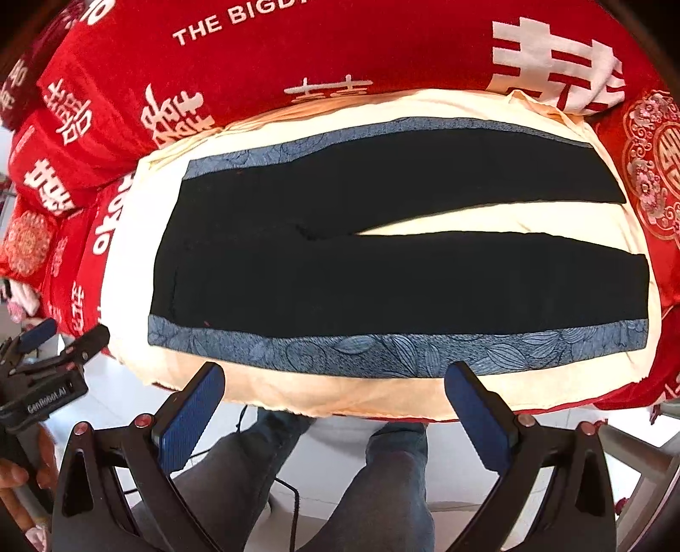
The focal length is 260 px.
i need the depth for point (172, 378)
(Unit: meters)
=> Close to 0.397 meters.
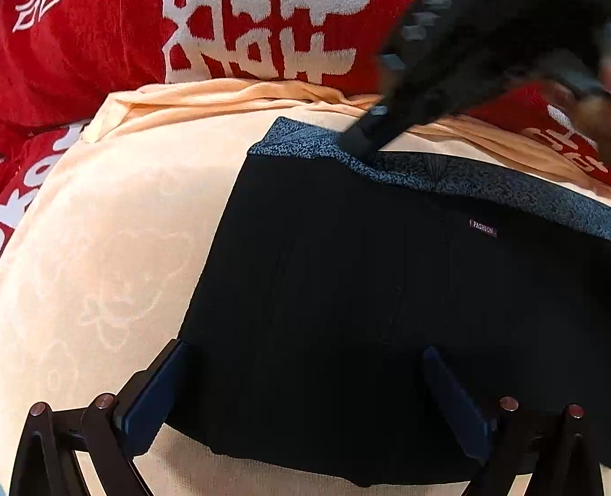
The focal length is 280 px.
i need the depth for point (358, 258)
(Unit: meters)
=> Close to 0.169 meters.
